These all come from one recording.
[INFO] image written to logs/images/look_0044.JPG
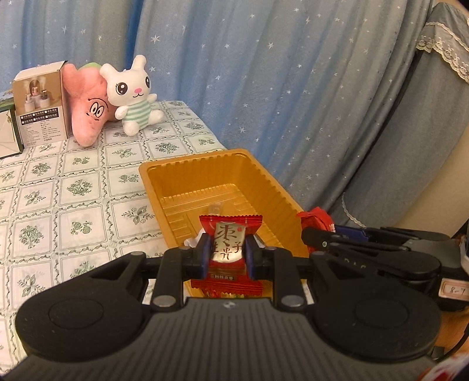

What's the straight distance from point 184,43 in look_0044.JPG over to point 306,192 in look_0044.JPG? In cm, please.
99.3

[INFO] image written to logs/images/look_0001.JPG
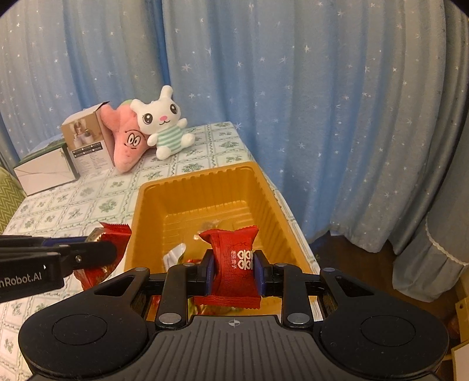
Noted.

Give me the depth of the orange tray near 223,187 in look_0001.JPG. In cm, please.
39.2

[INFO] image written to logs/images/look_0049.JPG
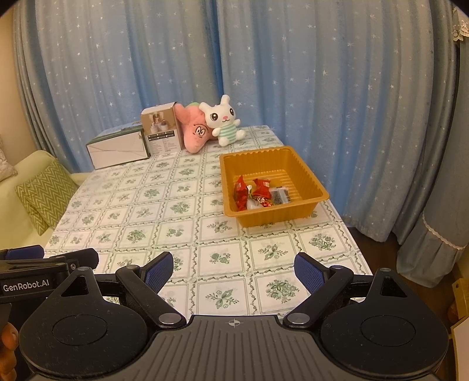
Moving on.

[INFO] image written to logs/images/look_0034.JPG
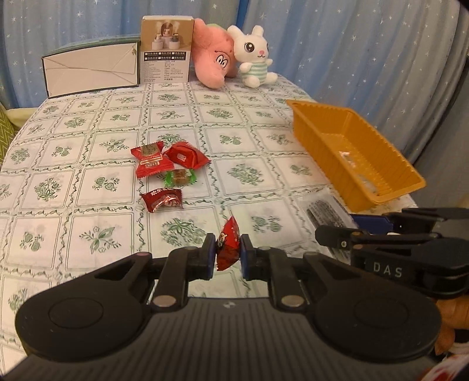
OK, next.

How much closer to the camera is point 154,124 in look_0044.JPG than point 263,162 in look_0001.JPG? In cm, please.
33.3

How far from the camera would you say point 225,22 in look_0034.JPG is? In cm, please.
59.4

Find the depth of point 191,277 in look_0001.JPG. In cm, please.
9.2

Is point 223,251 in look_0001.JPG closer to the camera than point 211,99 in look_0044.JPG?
yes

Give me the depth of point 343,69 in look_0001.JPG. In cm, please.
59.1

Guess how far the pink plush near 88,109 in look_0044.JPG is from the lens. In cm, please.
41.4

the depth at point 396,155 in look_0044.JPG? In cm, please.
80.8

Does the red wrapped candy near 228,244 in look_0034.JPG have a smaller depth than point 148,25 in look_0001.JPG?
yes

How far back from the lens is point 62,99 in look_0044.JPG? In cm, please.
36.6

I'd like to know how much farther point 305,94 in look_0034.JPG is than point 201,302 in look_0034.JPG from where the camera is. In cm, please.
56.7

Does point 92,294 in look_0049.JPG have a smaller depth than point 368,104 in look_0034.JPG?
yes

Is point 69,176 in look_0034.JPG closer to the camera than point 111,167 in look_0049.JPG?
yes

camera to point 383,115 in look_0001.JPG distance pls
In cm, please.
68.1

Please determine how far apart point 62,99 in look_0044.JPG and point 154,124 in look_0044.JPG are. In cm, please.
26.1

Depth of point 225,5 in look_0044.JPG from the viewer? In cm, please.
54.8

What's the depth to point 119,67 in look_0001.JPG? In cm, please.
62.9

